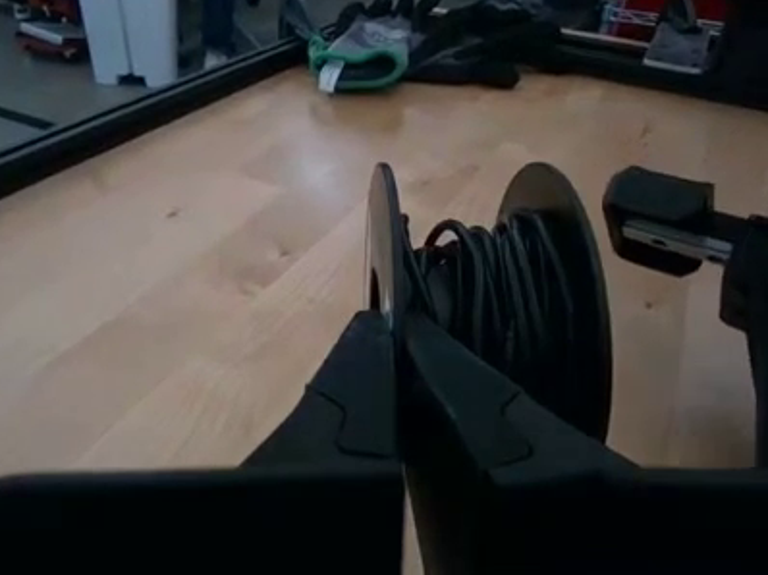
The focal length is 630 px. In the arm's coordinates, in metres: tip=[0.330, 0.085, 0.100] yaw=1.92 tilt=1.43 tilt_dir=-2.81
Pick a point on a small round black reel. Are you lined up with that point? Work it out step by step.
Small round black reel: pixel (504, 296)
Spot straight below the gripper: below the picture
Offset right in the picture ≈ 0.023 m
Offset up in the picture ≈ 0.019 m
Picture right, in the arm's axes = (cos(yaw), sin(yaw)) = (cos(1.92), sin(1.92)) = (-0.342, 0.940)
Picture up, in the arm's axes = (-sin(yaw), cos(yaw)) = (-0.940, -0.342)
Move = offset right × picture right + offset up × picture up = 0.023 × (-0.342, 0.940) + 0.019 × (-0.940, -0.342) = (-0.026, 0.015) m
Target = tip + move = (0.330, 0.085) + (-0.026, 0.015) = (0.304, 0.100) m
Length of the move = √((-0.026)² + 0.015²) = 0.030 m
Lined up (within 0.02 m)? 0.030 ≥ 0.02, so no
